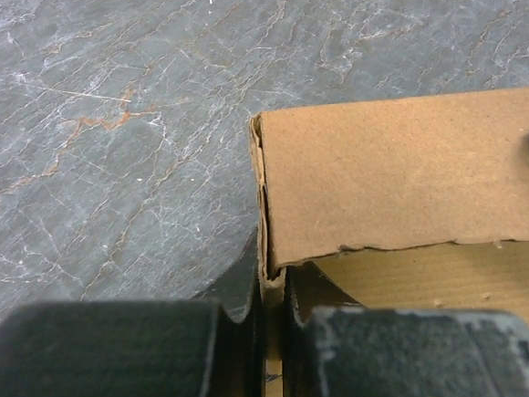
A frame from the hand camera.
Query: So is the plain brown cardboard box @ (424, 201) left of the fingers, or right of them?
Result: right
